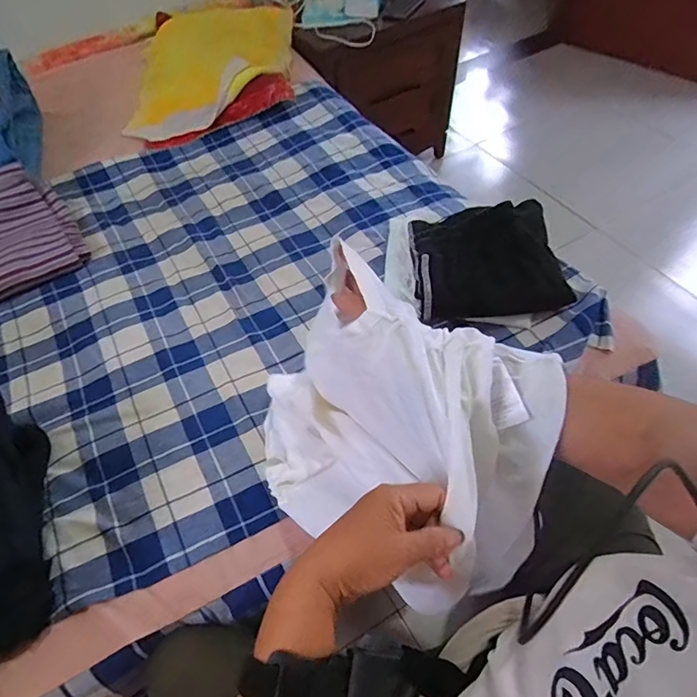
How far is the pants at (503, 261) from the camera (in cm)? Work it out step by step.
Endpoints: (414, 295), (575, 295)
Real size ≈ 24.3 cm
Size in the image = 575 - 414 = 161 px
Focal length ≈ 460 px
Depth = focal length * real size / size in the image = 460 * 24.3 / 161 = 69.4 cm
